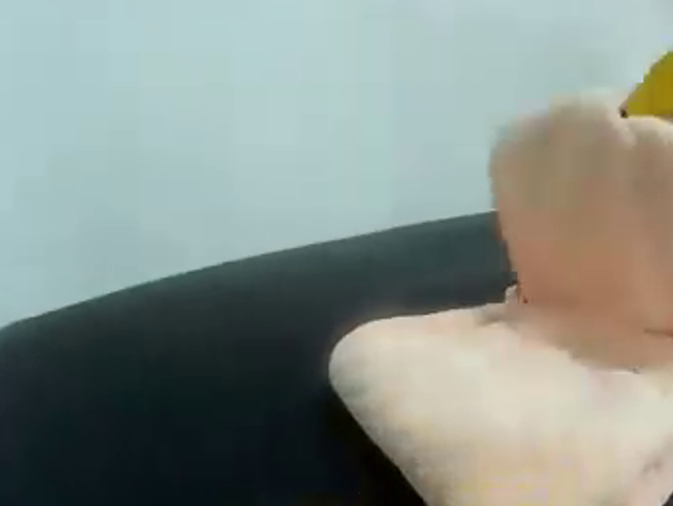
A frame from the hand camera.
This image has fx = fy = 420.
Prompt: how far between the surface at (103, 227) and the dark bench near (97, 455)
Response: 30.5 centimeters.

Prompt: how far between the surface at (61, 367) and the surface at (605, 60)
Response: 118.5 centimeters.

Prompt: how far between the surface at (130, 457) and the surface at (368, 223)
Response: 46.7 centimeters.

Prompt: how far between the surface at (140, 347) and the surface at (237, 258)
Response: 22.3 centimeters.

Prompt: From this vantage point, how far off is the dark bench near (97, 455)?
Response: 17.9 centimeters.

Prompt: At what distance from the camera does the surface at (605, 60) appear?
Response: 81.4 centimeters.

